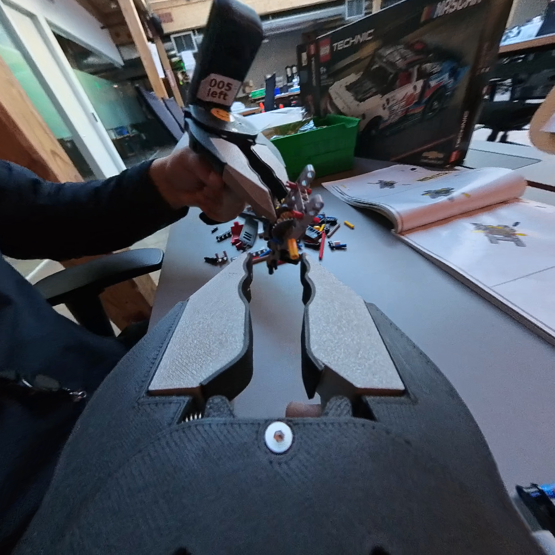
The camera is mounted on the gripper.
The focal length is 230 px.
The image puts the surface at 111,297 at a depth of 1001 millimeters.
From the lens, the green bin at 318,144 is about 511 millimeters away.
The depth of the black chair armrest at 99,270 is 413 millimeters.
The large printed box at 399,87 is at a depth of 476 millimeters.
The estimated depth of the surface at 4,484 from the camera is 162 millimeters.
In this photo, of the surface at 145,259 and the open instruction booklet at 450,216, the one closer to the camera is the open instruction booklet at 450,216.
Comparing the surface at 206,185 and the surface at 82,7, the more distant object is the surface at 82,7.
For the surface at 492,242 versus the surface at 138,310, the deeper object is the surface at 138,310.
